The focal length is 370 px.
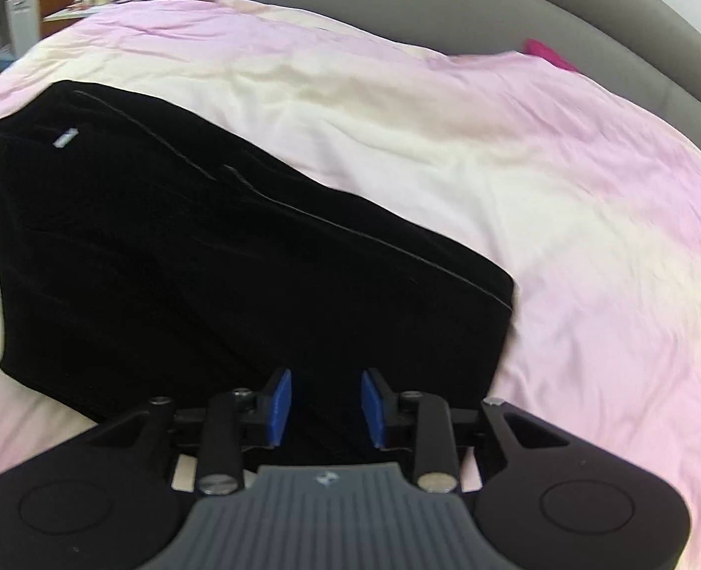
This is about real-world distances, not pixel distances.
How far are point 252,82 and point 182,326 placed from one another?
1.140 feet

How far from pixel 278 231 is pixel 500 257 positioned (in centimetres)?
20.6

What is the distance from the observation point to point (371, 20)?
772mm

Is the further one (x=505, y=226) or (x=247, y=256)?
(x=505, y=226)

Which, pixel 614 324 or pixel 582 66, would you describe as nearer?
pixel 614 324

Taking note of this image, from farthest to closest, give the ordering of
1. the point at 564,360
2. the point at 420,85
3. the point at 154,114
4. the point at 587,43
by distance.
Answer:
the point at 587,43
the point at 420,85
the point at 154,114
the point at 564,360

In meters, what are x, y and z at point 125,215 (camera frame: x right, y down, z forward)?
(-0.195, -0.061, 0.279)

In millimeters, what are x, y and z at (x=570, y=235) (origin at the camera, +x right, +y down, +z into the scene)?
(253, -56, 374)

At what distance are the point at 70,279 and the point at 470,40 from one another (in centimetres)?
92.1

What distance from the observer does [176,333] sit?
0.751 feet

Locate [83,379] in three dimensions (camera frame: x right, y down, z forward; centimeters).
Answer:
(-17.0, 6.1, 19.0)

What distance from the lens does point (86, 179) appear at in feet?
0.948

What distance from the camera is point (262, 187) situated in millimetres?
325

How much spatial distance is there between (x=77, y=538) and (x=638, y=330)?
44.6 centimetres

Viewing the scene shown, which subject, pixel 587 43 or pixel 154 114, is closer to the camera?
pixel 154 114

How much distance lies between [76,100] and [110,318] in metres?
0.339

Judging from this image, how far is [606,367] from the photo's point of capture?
0.902 feet

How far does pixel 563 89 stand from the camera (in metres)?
0.482

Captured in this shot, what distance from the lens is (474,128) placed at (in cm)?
43.3

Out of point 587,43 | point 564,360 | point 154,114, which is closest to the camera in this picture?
point 564,360

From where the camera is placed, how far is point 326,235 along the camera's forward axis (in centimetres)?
30.5

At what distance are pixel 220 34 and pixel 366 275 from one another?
60.4cm

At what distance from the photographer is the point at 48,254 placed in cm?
22.8
